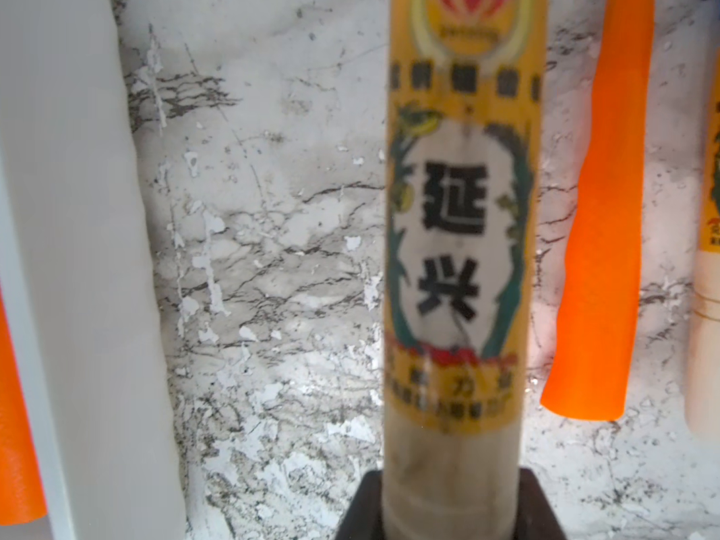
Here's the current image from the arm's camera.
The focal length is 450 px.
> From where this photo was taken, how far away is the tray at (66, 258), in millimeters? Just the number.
162
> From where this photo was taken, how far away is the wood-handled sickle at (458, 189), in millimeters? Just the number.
54
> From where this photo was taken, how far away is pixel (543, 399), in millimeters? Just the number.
170
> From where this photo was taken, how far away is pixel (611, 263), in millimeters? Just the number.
146
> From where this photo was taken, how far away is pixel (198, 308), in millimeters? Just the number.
220
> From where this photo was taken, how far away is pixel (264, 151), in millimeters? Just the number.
192
